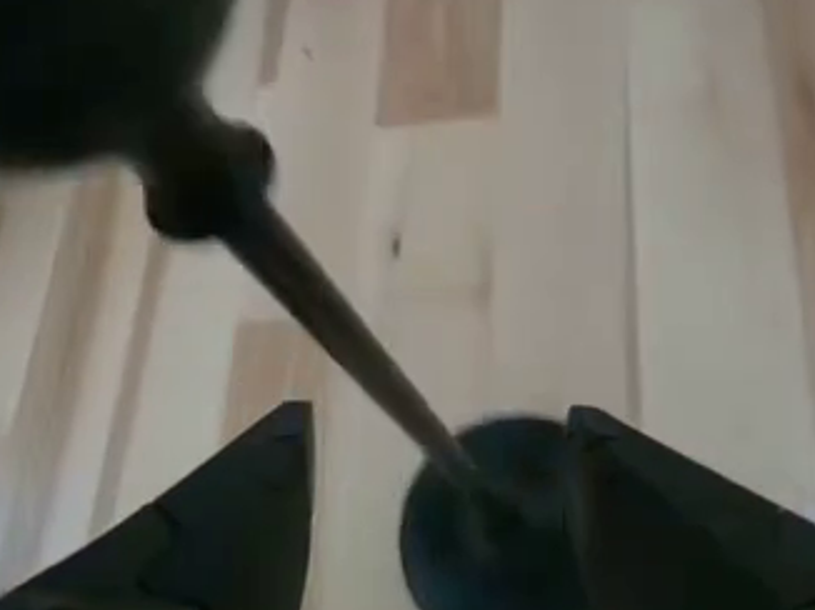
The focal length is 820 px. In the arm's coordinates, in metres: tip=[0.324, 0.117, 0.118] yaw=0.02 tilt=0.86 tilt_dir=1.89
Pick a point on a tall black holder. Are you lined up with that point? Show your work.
Tall black holder: pixel (488, 548)
Spot straight below the gripper: (442, 438)
Offset right in the image ≈ -0.016 m (as if seen from straight overhead; perspective puts the point's pixel right of the landing spot)
Offset up in the image ≈ 0.005 m (as if seen from straight overhead; perspective puts the point's pixel below the landing spot)
Image right, in the arm's axes = (cos(yaw), sin(yaw)) = (cos(0.02), sin(0.02)) = (1.000, 0.020)
Image up, in the arm's axes = (-sin(yaw), cos(yaw)) = (-0.020, 1.000)
Move = offset right × image right + offset up × image up = -0.016 × (1.000, 0.020) + 0.005 × (-0.020, 1.000) = (-0.016, 0.005) m
Goal = tip + move = (0.324, 0.117) + (-0.016, 0.005) = (0.308, 0.122) m
Length of the move = √((-0.016)² + 0.005²) = 0.017 m
Lined up (within 0.02 m)? 0.017 < 0.02, so yes
